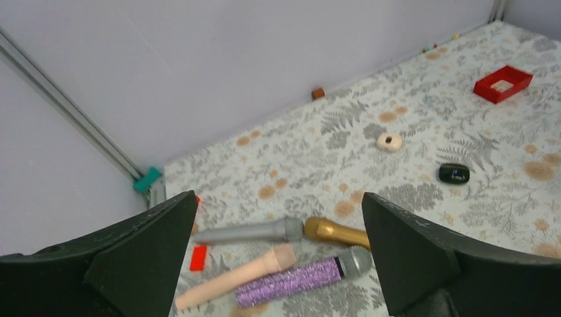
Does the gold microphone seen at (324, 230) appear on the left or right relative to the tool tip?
Right
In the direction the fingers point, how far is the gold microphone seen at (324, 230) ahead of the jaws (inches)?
6.0 in
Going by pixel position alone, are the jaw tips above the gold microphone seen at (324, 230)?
Yes
